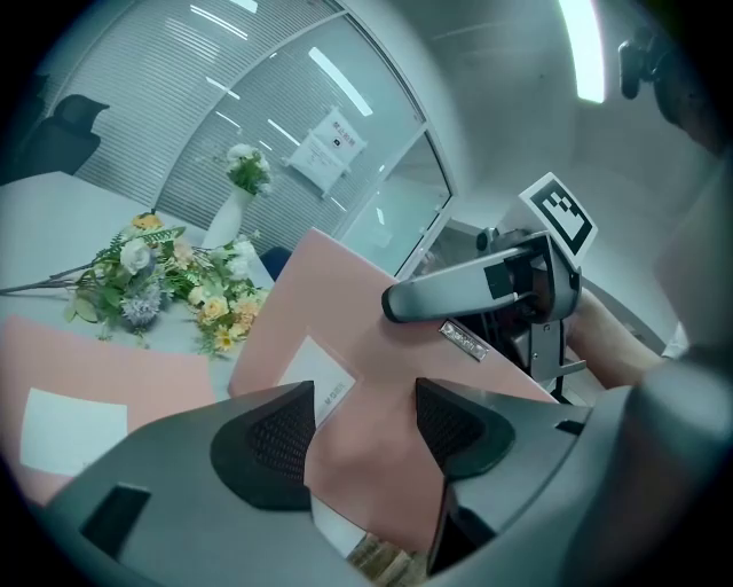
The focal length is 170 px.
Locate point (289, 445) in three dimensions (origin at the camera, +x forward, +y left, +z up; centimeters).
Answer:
(6.0, 3.4, -6.7)

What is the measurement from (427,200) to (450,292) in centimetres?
214.6

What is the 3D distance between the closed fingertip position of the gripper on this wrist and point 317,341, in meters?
0.06

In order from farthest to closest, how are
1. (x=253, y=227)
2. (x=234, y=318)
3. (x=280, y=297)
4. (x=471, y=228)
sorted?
1. (x=471, y=228)
2. (x=253, y=227)
3. (x=234, y=318)
4. (x=280, y=297)

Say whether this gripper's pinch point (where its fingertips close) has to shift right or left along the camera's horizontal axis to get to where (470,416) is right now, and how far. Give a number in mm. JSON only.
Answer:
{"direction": "right", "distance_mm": 29}

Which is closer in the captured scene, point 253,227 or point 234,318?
point 234,318

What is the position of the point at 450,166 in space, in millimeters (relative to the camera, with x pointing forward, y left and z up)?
(1499, -933, 1409)

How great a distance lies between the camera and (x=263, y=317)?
16.3 centimetres

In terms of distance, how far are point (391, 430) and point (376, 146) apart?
151.2 centimetres

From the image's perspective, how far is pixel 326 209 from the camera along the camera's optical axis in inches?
44.15

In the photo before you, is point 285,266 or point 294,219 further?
point 294,219

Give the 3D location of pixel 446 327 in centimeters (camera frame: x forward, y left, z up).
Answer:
(10.9, -5.5, -2.0)

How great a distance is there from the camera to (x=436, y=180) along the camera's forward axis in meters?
1.66

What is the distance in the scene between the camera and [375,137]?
98.0 centimetres

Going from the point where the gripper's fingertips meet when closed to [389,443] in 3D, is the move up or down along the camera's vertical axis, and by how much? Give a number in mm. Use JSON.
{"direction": "down", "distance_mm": 62}

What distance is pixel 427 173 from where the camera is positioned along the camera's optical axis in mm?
1552

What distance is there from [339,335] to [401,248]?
78.19 inches

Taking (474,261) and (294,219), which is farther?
(294,219)

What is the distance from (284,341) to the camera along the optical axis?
5.97 inches

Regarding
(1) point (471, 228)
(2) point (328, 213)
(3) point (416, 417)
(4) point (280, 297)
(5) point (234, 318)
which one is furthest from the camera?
(1) point (471, 228)

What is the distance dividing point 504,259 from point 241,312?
13.75 inches

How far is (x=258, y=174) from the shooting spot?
1.226 feet

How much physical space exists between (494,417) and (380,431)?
0.10 m

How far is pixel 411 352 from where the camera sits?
4.55 inches

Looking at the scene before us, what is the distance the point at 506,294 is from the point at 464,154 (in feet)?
7.95

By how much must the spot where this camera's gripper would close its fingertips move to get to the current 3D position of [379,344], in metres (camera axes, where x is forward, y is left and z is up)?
(0.014, -0.003, 0.018)

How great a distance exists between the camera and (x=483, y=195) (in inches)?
69.38
